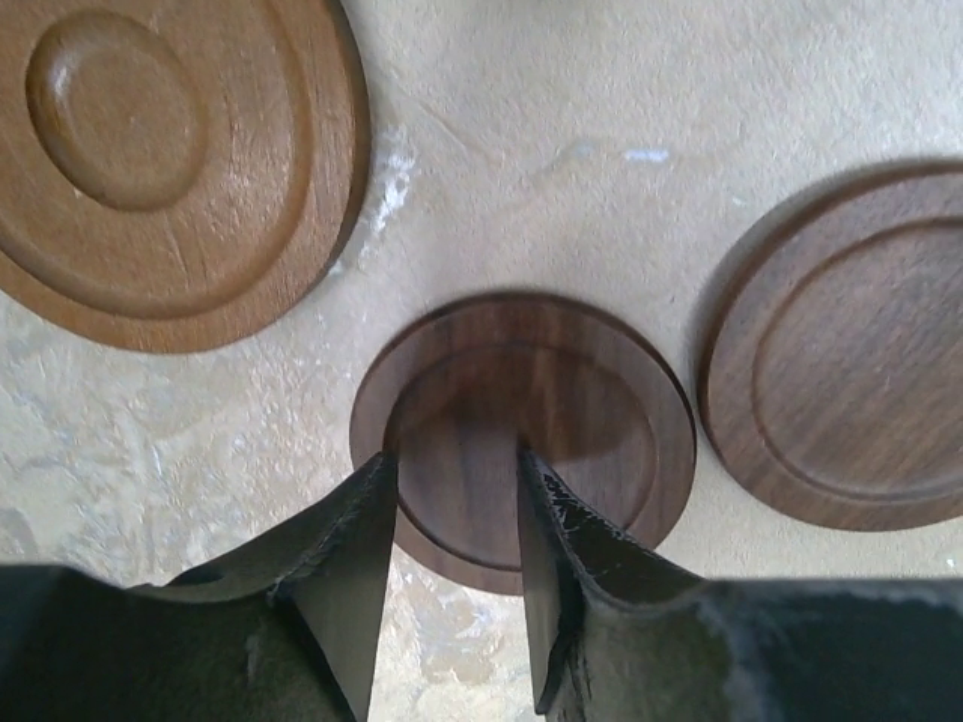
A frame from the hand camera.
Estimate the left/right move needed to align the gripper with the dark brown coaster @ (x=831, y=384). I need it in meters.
right by 0.089 m

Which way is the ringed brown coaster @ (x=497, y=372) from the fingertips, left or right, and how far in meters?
right by 0.010 m

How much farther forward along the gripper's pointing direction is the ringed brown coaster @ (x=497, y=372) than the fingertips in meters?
0.014 m

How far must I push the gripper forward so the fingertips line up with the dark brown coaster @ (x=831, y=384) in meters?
0.007 m

